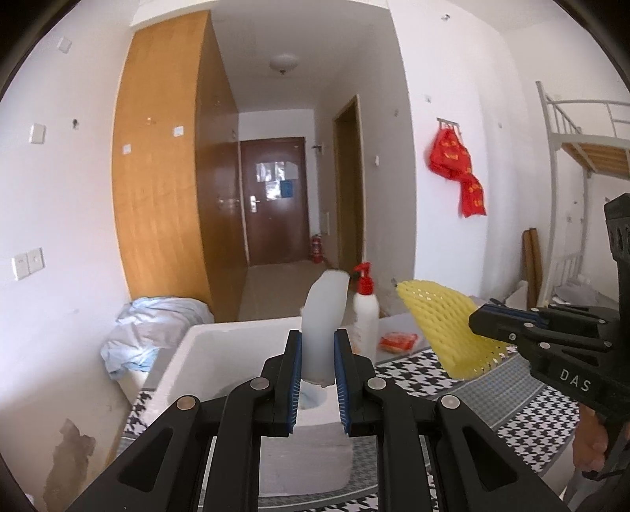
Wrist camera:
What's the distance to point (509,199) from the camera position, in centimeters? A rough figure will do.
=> 149
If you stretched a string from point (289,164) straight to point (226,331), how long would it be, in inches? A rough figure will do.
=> 146
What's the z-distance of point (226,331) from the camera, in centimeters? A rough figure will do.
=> 29
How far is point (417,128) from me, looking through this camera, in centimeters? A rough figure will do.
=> 119
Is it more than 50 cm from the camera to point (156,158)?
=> Yes.
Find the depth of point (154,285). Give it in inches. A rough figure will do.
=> 49
